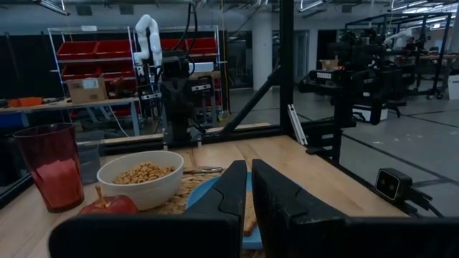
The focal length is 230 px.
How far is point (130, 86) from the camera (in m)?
3.637
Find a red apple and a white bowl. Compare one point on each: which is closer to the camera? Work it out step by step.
Red apple: at (112, 204), depth: about 28.6 cm
White bowl: at (150, 193), depth: about 36.1 cm
Comparison: 28.6 < 36.1
Closer: red apple
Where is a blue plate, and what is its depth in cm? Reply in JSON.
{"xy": [252, 240], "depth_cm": 31.1}
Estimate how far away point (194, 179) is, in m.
0.523
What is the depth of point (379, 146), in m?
3.038
